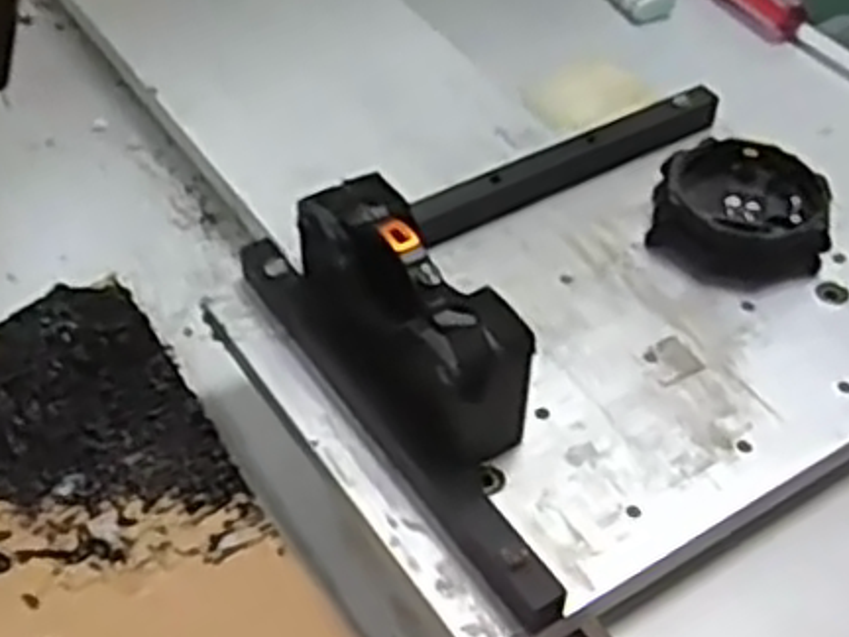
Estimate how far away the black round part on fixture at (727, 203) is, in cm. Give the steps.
Edges: (650, 215), (831, 215)
Real size ≈ 5.8 cm
Size in pixels = 831 − 650 = 181 px
Focal length ≈ 1170 px
Depth = focal length × real size / size in pixels = 1170 × 5.8 / 181 = 37.5 cm
